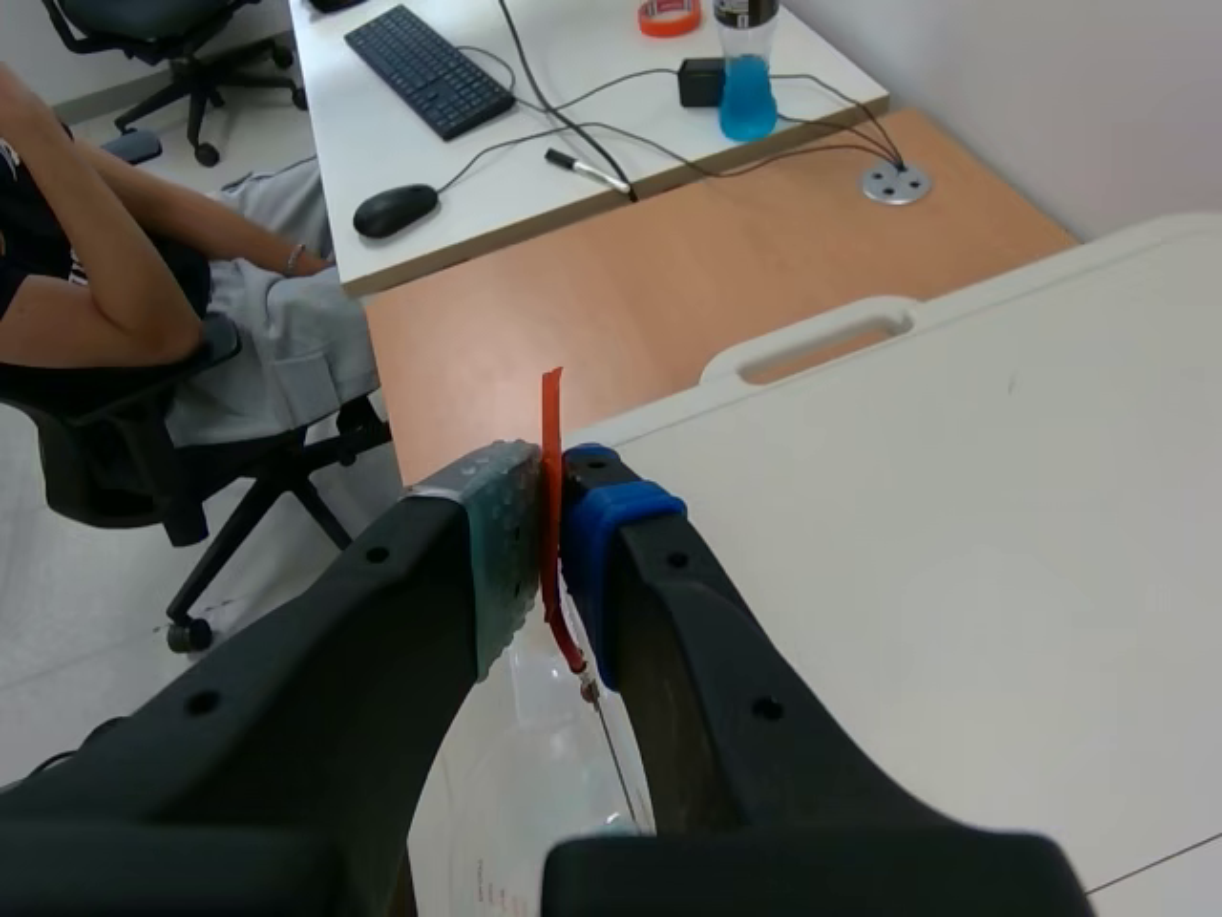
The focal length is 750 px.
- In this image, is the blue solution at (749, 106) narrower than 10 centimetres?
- yes
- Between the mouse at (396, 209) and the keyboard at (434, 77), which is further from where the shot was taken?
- the keyboard
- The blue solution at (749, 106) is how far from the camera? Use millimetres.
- 858 millimetres
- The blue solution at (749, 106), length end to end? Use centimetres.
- 8.9 centimetres
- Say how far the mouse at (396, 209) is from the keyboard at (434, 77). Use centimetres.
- 30.1 centimetres
